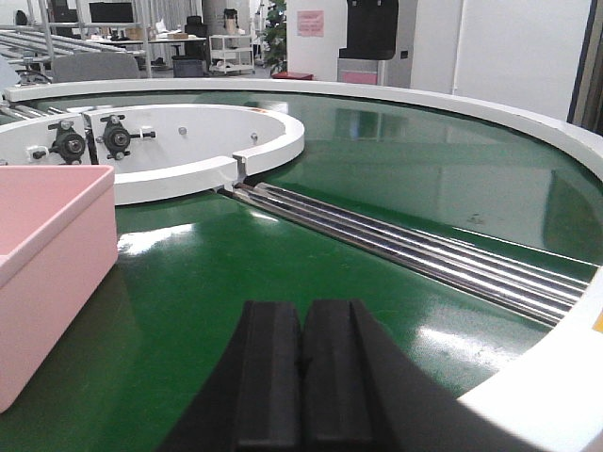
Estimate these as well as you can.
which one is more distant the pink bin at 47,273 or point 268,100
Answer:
point 268,100
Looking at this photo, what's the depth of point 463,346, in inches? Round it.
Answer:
around 15 inches
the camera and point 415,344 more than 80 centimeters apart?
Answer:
no
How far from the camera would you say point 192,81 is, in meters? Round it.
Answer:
around 1.62 meters
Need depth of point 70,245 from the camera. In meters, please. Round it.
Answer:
around 0.39 meters
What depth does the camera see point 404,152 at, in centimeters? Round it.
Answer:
around 90 centimeters
